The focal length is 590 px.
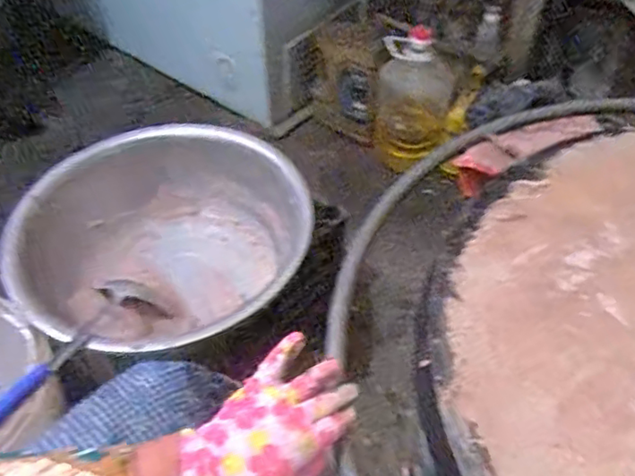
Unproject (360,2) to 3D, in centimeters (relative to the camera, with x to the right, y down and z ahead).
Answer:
(9.7, -53.2, 133.4)

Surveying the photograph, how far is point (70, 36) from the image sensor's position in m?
1.46

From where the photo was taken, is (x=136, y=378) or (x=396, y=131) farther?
(x=396, y=131)

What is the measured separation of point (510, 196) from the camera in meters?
0.62

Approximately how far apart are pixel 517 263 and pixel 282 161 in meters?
0.52

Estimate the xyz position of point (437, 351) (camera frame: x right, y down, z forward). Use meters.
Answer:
(0.105, 0.099, 0.516)

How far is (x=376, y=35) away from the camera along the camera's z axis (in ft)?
4.51

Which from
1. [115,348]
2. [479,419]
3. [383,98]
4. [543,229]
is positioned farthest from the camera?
[383,98]

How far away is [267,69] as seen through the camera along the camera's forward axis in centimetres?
147.0

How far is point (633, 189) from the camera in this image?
0.62 metres

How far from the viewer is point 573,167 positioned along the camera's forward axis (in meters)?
0.64

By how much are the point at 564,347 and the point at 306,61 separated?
109.1 centimetres

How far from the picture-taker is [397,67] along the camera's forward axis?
1308mm

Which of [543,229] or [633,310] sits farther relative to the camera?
[543,229]

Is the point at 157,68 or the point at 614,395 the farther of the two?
the point at 157,68

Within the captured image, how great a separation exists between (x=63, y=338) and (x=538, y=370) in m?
0.54

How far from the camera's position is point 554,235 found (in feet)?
1.92

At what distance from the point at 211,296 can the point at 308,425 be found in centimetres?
55.5

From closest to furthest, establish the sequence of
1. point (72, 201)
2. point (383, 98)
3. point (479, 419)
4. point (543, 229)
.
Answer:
point (479, 419) < point (543, 229) < point (72, 201) < point (383, 98)

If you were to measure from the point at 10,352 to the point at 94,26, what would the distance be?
0.90 metres

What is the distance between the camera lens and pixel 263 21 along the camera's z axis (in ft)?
4.52

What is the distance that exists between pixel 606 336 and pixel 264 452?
31.8 centimetres

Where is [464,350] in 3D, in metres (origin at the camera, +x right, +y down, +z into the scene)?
(0.129, 0.098, 0.514)
